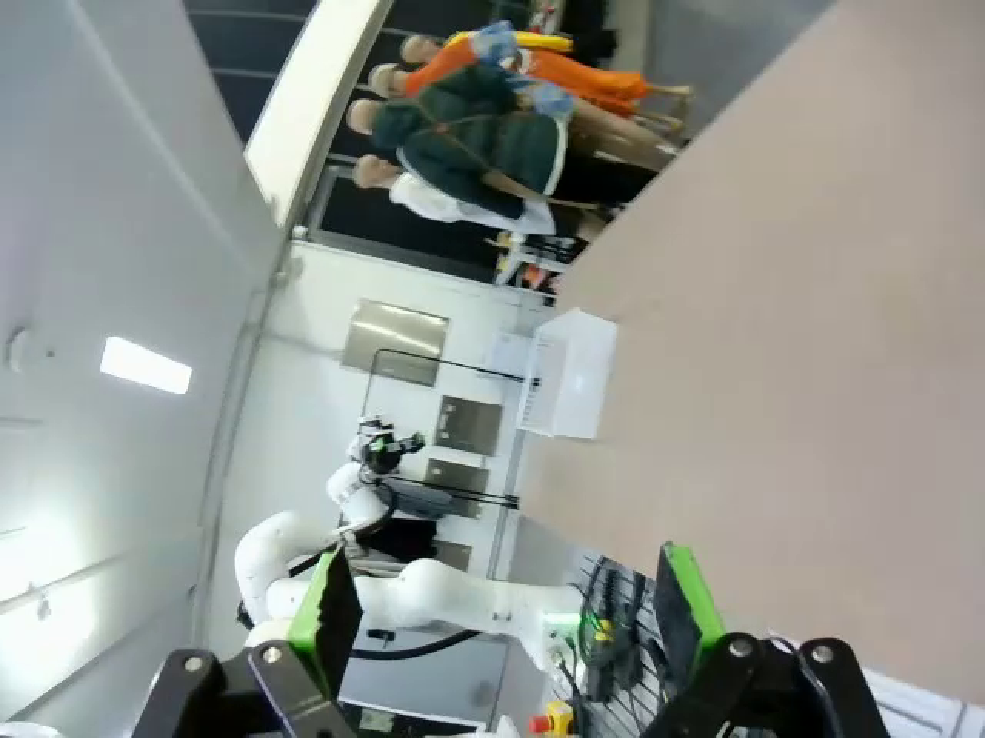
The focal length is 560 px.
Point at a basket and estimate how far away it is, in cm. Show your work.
Position in the image: (571, 375)
Edge pixels: (556, 436), (581, 311)
Size in the image = sqrt((581 - 556)^2 + (436 - 311)^2) = 127 px
Actual size: about 19.9 cm
Depth = focal length * actual size / size in the image = 560 * 19.9 / 127 = 87.7 cm
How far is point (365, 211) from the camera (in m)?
4.55
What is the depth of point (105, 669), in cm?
225.7
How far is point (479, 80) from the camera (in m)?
2.10
